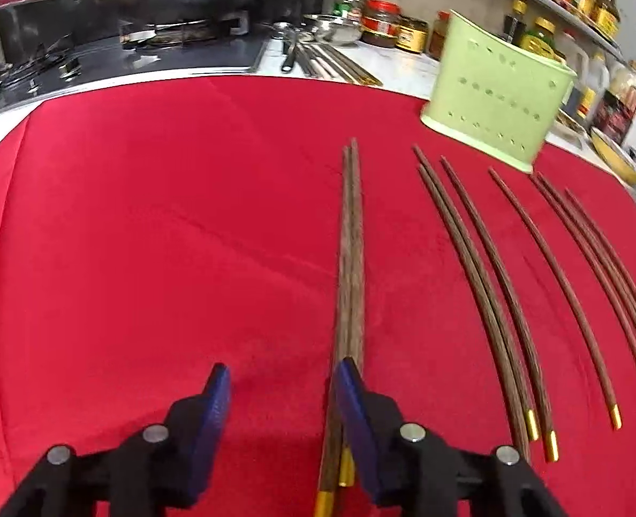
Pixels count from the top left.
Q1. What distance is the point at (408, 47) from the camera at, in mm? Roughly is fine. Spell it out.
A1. Six hundred forty-four millimetres.

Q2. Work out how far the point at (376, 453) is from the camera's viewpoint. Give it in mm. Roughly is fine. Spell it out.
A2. Sixty-seven millimetres.

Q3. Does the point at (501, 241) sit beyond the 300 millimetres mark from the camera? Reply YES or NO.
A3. NO.

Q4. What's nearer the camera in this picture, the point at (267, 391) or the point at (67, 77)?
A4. The point at (267, 391).

